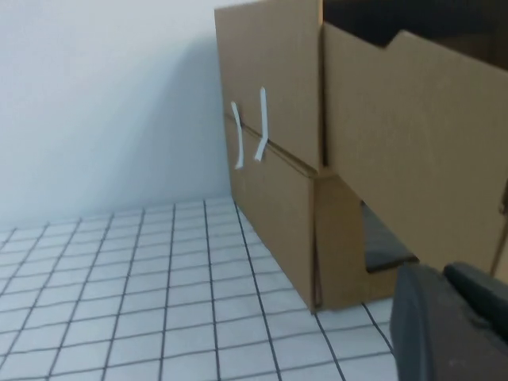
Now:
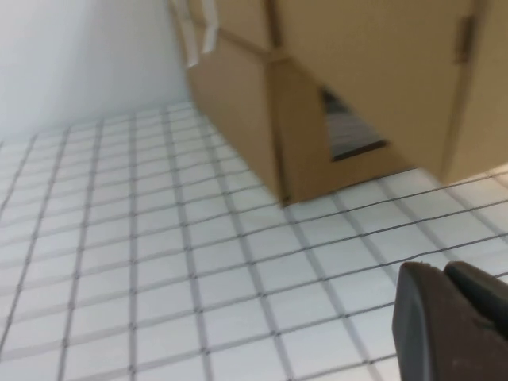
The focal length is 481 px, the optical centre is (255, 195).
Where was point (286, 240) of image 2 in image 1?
[315, 350]
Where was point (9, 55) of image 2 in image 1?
[70, 144]
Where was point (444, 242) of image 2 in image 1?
hidden
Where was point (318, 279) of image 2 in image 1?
out of view
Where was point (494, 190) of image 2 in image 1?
out of view
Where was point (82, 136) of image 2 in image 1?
[125, 223]
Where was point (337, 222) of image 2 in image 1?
[369, 336]
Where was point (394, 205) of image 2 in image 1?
hidden
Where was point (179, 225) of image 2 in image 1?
[211, 323]
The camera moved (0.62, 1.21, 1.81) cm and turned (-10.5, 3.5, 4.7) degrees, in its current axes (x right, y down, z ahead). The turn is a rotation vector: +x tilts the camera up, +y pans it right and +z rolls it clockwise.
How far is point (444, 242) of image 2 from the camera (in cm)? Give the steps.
In image 1: hidden, so can't triangulate
Depth ≈ 38.2 cm
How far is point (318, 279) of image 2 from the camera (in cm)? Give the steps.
In image 1: out of view, so can't triangulate
Depth ≈ 36.9 cm
